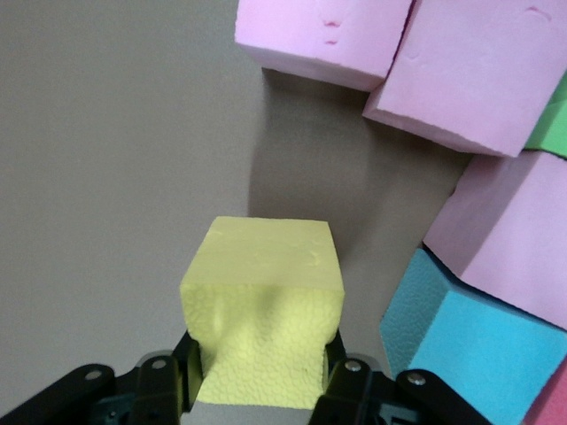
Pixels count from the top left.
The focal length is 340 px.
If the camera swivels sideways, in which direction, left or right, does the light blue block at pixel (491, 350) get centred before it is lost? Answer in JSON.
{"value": "right"}
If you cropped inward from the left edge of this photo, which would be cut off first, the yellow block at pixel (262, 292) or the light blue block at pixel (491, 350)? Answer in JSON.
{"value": "the yellow block"}
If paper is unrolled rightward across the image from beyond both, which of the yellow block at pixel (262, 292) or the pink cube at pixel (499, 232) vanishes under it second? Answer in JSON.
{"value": "the pink cube"}
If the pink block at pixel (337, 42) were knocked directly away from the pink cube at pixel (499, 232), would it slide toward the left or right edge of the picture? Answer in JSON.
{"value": "left"}
